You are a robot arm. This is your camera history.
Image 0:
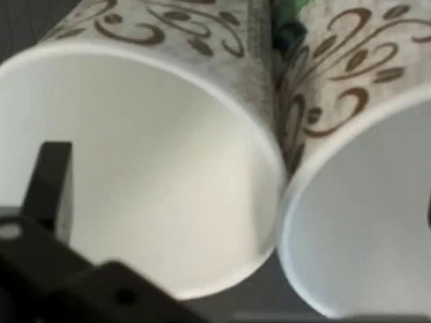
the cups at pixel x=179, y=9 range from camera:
176 millimetres.
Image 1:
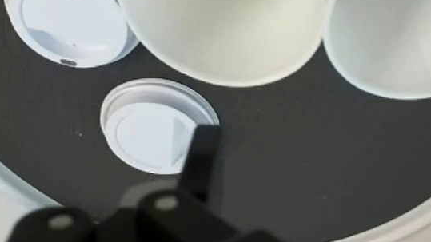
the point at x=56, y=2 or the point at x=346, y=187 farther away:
The point at x=346, y=187.
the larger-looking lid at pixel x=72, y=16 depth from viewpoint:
370 millimetres.
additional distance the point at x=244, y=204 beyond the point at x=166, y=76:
80 millimetres.
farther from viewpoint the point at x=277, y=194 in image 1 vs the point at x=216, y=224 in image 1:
The point at x=277, y=194 in image 1.
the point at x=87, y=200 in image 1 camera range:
520 millimetres.
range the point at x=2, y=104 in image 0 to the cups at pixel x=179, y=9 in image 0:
54 millimetres.
